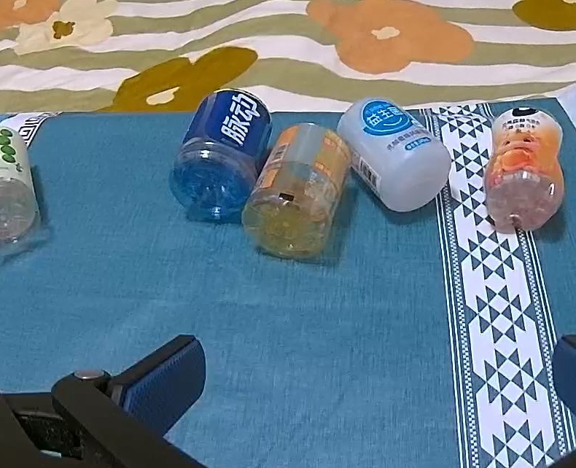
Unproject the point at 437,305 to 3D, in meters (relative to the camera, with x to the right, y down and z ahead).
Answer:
(0.097, 0.047, 0.343)

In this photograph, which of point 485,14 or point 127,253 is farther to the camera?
point 485,14

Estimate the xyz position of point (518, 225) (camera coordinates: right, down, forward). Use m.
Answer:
(0.165, -0.005, 0.367)

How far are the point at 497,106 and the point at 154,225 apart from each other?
339 mm

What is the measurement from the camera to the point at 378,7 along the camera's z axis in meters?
0.938

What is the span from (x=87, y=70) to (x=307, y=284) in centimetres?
77.2

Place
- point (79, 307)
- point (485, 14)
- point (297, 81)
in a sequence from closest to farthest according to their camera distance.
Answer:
point (79, 307) → point (297, 81) → point (485, 14)

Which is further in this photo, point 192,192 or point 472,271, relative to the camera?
point 192,192

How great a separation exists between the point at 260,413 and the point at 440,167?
0.206m

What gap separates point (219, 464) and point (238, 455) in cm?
1.3

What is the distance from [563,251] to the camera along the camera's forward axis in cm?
35.5

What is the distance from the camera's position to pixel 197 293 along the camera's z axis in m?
0.371

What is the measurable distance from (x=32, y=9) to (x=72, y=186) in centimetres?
97.6

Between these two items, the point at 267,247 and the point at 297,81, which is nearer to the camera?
the point at 267,247

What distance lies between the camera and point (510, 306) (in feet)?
1.094

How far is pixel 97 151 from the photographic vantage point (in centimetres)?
48.4

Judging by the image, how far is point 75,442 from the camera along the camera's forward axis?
86 mm

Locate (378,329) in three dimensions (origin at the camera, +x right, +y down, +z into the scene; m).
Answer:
(0.056, 0.060, 0.337)

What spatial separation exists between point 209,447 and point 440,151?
246 millimetres

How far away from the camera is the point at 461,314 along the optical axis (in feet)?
1.100

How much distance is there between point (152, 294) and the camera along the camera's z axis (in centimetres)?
37.3

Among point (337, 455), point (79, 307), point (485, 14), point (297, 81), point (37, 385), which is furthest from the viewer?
point (485, 14)

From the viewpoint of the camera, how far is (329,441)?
0.958 feet
